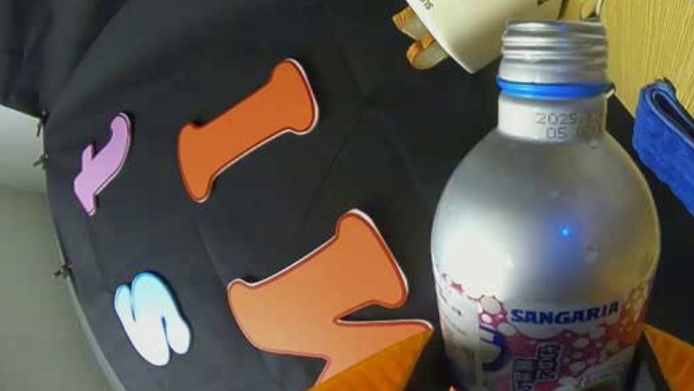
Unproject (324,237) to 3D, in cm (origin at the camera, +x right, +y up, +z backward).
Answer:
(-3.6, -6.9, -63.2)

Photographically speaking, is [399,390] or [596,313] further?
[399,390]

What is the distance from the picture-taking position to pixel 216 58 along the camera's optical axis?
765 mm

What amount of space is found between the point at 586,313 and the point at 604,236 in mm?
21

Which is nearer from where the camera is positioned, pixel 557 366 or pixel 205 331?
pixel 557 366

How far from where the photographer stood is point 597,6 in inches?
13.05

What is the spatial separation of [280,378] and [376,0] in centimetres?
72.8

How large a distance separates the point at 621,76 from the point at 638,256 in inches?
18.40

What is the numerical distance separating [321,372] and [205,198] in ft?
1.209

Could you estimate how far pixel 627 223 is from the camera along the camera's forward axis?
0.082 metres

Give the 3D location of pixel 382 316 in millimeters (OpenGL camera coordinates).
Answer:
(38, -189, -586)

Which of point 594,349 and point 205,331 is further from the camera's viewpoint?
point 205,331

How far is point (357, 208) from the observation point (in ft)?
2.014

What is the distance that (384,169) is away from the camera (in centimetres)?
59.6

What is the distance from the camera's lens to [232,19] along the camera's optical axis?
718mm

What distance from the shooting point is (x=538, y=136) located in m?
0.089

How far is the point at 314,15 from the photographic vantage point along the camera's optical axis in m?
0.715

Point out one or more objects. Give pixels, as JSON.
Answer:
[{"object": "silver water bottle", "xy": [547, 242]}]
